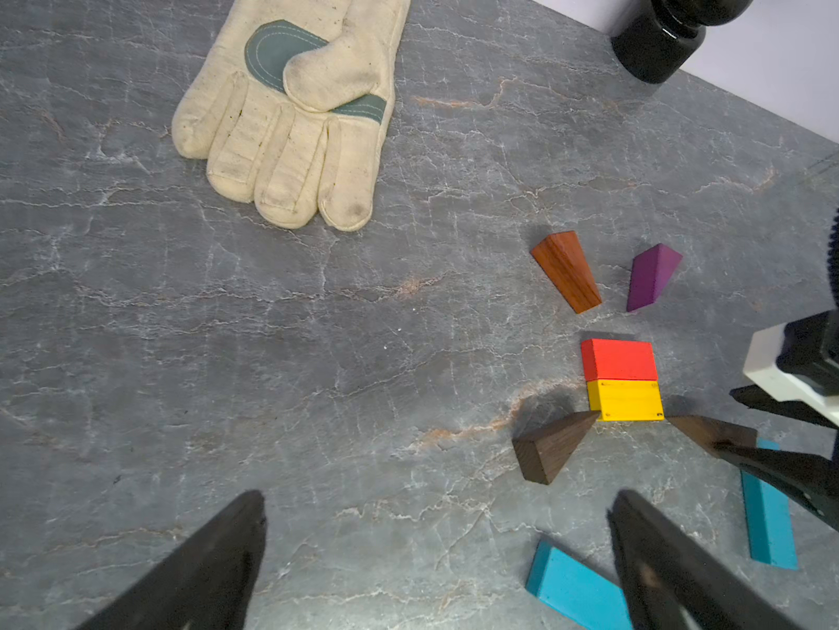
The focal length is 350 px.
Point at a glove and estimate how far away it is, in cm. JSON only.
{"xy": [288, 101], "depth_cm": 26.4}
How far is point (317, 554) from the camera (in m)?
0.200
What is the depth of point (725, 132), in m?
0.455
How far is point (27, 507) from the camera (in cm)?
17.1
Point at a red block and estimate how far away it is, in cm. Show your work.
Position in the image: (613, 359)
Edges: (619, 340), (619, 379)
Size in pixels = 379 - 340 = 39 px
Real size: about 2.9 cm
Depth = focal length * real size / size in pixels = 350 * 2.9 / 39 = 26.0 cm
